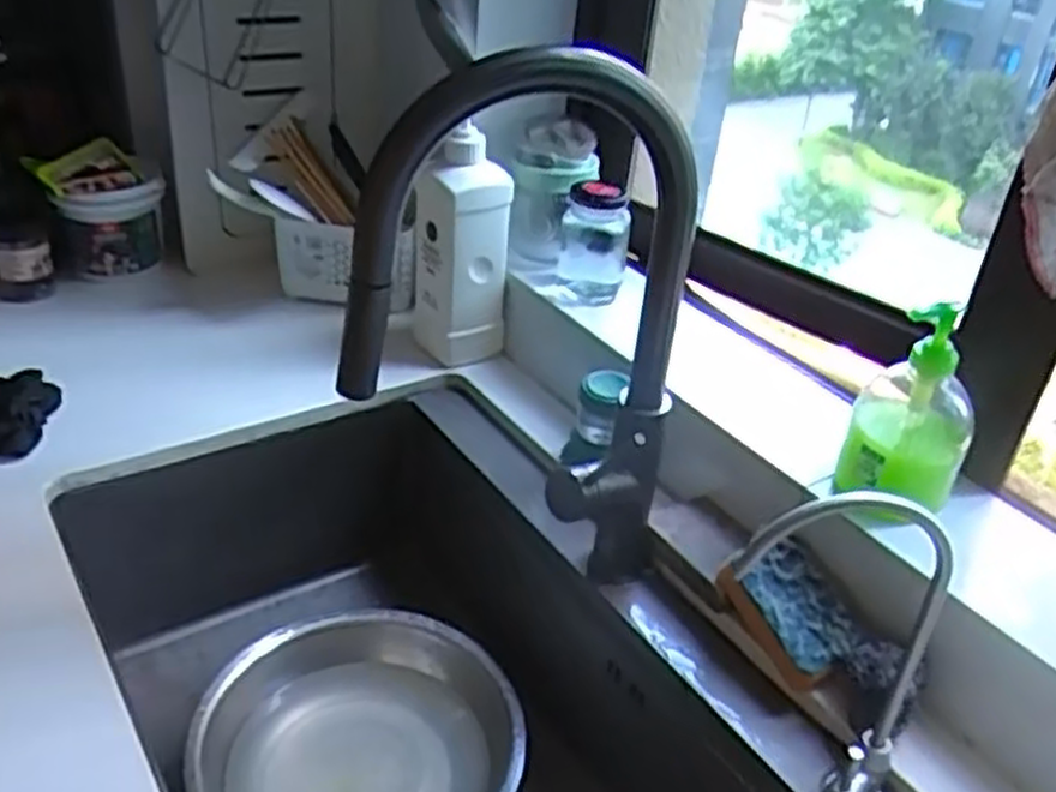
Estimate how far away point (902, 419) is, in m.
0.655
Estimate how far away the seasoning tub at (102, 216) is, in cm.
112.2
